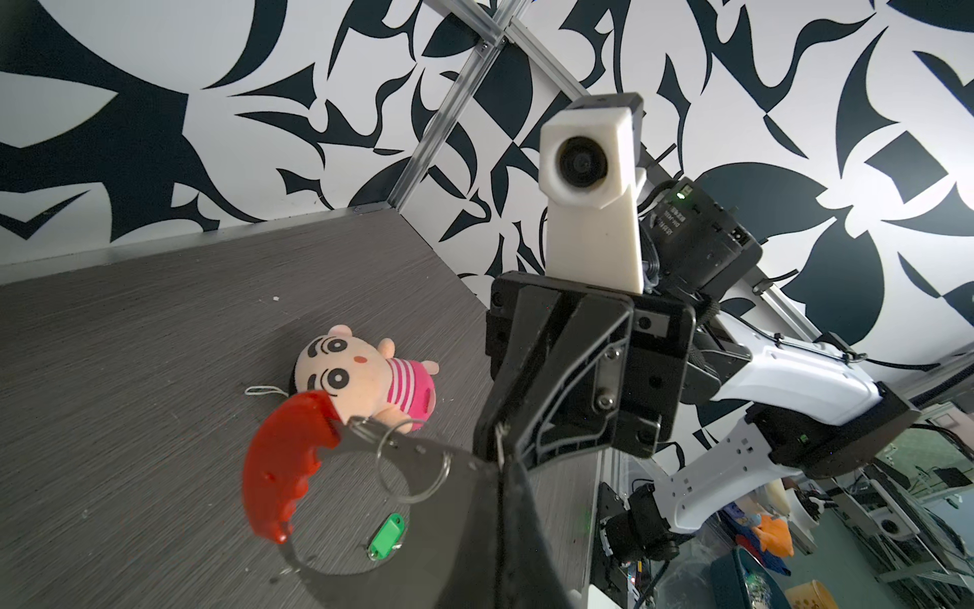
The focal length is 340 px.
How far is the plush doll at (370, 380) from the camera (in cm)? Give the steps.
Physical size ~ 17.9 cm
Edges: (297, 359), (435, 400)
Size in the image = sqrt((435 - 297)**2 + (400 - 359)**2) = 144 px
Depth = focal length * physical size / size in the image = 340 * 17.9 / 144 = 42.3 cm
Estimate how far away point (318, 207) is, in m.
0.670
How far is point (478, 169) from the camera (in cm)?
80.3
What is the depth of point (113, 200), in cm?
37.7
